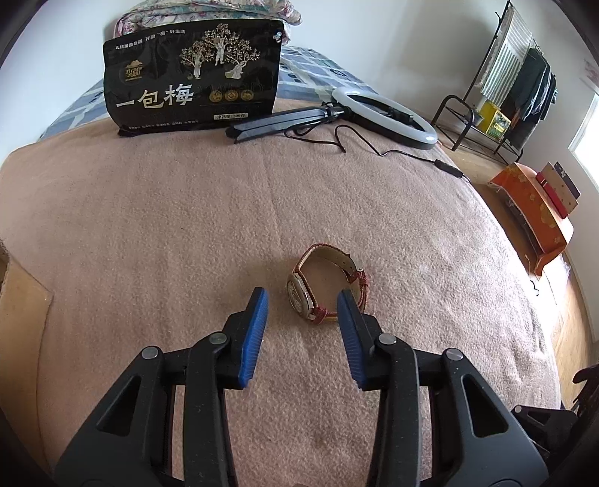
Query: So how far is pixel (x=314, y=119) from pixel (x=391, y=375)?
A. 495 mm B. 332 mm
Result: B
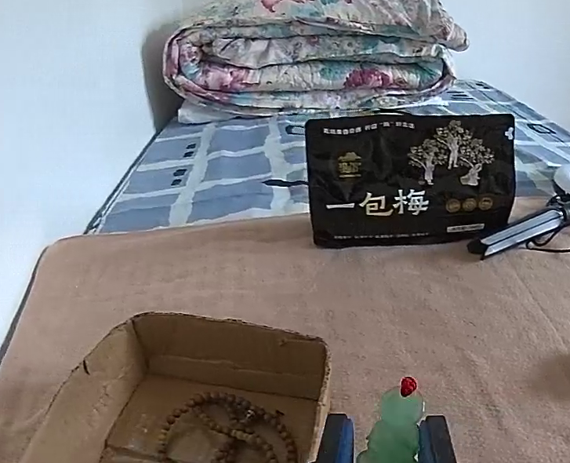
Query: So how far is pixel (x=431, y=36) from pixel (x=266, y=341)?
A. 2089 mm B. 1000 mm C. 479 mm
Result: B
